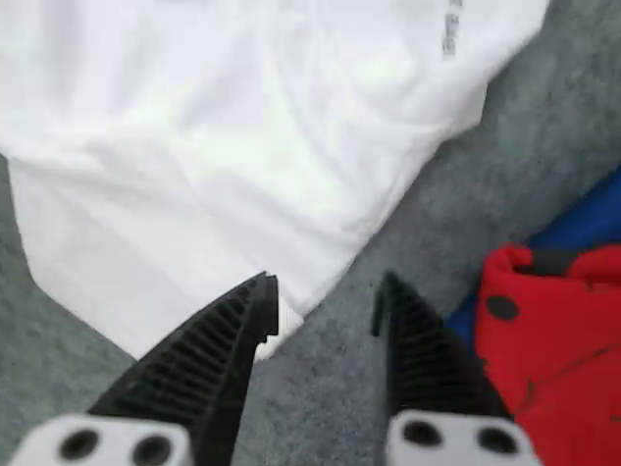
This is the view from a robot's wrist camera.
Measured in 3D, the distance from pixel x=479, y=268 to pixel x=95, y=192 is 16.1 centimeters.
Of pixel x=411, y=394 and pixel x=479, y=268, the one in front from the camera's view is pixel x=411, y=394.
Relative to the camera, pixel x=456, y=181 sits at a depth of 18.1 centimeters.
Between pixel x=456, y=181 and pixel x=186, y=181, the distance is 10.8 centimeters.
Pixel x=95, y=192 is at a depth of 17.6 centimeters.
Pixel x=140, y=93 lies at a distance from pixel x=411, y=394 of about 14.1 centimeters.
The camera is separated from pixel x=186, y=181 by 17.6 centimeters.
